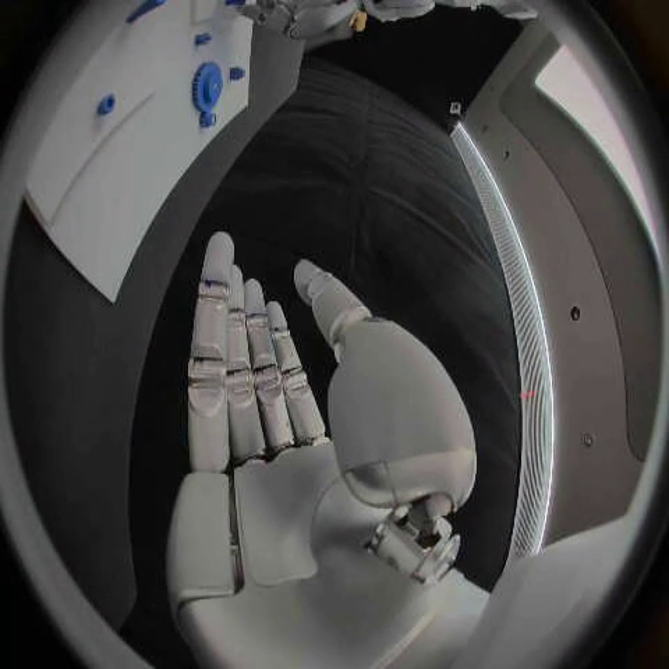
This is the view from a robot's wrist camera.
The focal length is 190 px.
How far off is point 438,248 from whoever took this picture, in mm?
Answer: Roughly 839 mm from the viewpoint.
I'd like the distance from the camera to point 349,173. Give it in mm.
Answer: Point 349,173 sits about 812 mm away.
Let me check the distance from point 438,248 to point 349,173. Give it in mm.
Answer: Estimated: 554 mm.
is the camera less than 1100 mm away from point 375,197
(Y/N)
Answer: Y.
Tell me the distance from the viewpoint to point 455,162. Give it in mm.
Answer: Point 455,162 sits about 1260 mm away.
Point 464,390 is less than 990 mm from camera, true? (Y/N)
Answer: Y.
